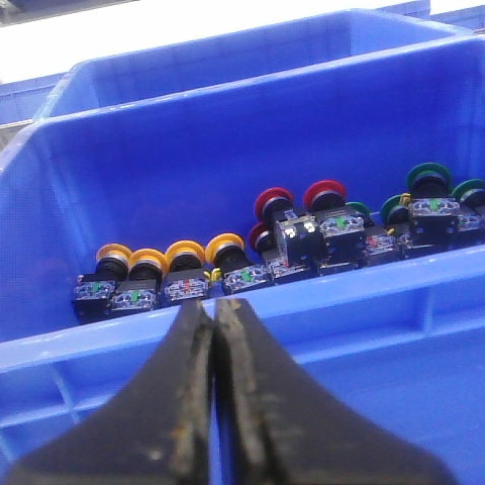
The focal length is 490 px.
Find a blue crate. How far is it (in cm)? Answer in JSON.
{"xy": [126, 78], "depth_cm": 75.0}
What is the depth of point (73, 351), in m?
0.165
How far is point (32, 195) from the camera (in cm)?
39.1
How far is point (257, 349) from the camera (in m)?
0.093
